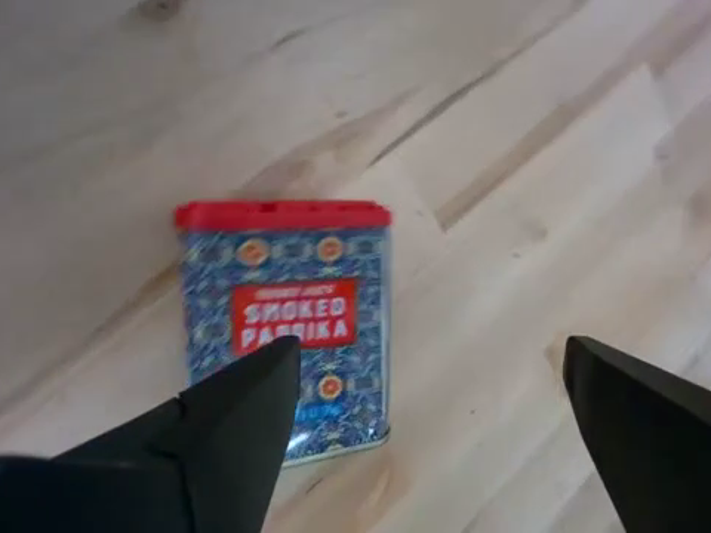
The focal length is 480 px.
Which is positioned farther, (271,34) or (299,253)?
(271,34)

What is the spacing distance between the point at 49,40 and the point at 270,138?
71 mm

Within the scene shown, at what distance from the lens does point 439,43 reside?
0.661ft

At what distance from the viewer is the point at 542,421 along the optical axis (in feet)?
0.82

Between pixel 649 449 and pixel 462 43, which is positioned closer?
pixel 649 449

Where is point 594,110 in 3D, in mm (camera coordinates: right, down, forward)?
(123, -81, 238)

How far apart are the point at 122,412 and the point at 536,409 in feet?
0.64

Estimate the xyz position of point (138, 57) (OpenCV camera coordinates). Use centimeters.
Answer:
(-7.1, -6.9, 16.3)

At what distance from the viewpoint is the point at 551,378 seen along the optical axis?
0.815 ft

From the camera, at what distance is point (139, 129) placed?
0.17 m

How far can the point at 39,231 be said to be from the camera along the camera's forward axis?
0.522 ft

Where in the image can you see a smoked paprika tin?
[285, 327]

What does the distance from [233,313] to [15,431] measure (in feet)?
0.29

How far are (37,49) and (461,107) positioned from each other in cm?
15.4

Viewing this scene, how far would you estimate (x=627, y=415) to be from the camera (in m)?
0.08

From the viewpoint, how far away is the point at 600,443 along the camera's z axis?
8.8 cm

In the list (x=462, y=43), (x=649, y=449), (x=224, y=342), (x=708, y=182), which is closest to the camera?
(x=649, y=449)

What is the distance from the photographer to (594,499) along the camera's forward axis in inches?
10.78
